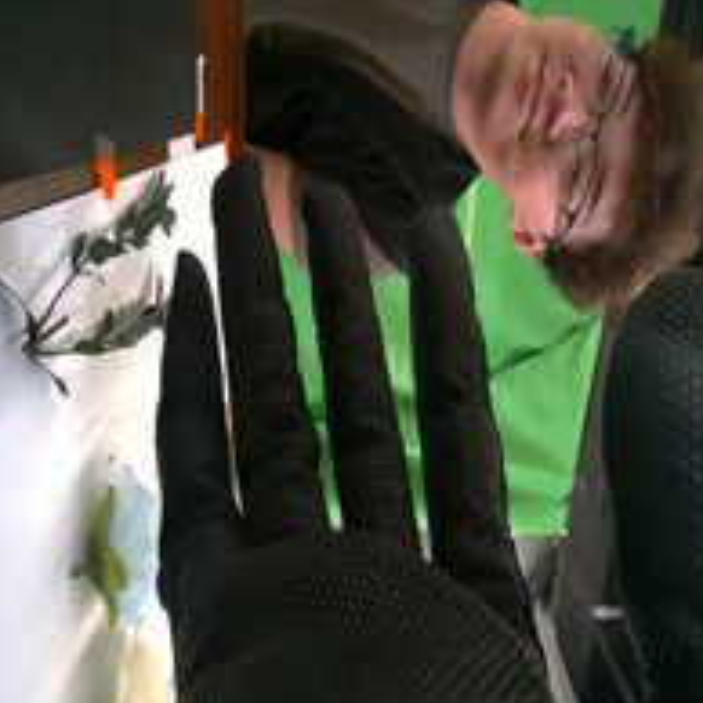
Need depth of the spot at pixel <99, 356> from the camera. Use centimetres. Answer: 21.3 cm
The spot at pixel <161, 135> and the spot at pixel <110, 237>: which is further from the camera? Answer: the spot at pixel <161, 135>
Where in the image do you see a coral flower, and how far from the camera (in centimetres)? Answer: not visible
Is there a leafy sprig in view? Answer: yes
